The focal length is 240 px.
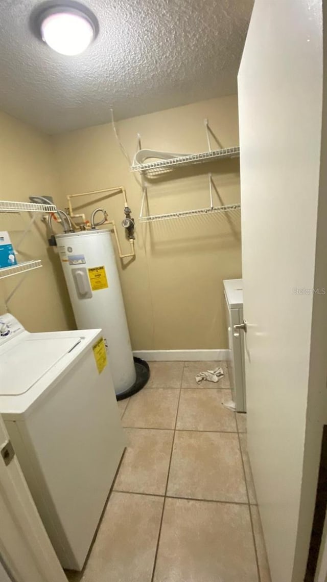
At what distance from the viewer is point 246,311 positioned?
1085 mm

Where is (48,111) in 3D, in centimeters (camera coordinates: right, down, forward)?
(-85, -133, 175)

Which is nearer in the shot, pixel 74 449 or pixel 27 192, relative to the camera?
pixel 74 449

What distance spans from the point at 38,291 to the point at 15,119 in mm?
1288

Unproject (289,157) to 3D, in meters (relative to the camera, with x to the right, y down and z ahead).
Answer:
(0.25, -0.26, 0.46)

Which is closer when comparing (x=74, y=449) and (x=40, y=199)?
(x=74, y=449)

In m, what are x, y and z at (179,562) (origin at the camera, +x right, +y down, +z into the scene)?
(0.07, 1.21, 1.05)

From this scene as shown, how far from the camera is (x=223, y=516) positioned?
118 centimetres

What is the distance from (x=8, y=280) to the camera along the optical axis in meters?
1.62

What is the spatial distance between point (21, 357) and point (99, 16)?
5.33ft

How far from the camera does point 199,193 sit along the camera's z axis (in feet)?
6.78

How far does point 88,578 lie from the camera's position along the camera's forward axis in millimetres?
1038

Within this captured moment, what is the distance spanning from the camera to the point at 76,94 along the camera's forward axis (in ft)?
5.16

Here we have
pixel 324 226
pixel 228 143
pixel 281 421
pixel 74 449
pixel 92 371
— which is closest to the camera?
pixel 324 226

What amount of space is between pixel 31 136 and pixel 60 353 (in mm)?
1806

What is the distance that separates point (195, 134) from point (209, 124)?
0.13m

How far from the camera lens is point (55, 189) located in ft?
7.18

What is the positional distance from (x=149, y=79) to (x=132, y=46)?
0.31m

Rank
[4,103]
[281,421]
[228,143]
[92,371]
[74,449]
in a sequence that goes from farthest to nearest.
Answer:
1. [228,143]
2. [4,103]
3. [92,371]
4. [74,449]
5. [281,421]

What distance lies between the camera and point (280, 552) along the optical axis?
0.75 meters

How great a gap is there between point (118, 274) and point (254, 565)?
1.89 meters

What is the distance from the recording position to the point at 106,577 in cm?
103

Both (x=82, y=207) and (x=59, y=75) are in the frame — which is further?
(x=82, y=207)
